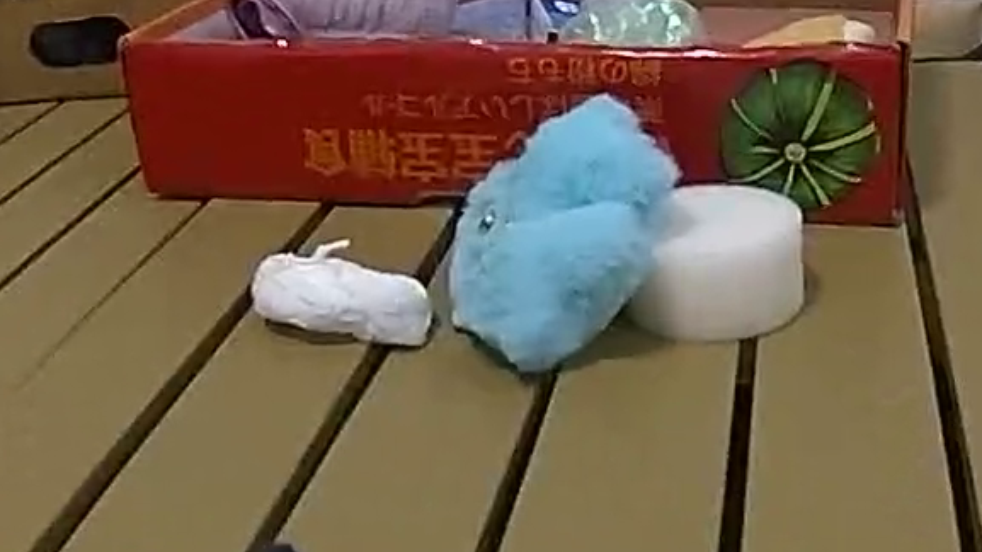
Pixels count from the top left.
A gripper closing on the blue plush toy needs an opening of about 8.0 cm.
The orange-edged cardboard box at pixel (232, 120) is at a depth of 49.6 cm.
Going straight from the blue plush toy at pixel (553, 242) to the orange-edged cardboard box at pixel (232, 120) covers 20.0 cm.
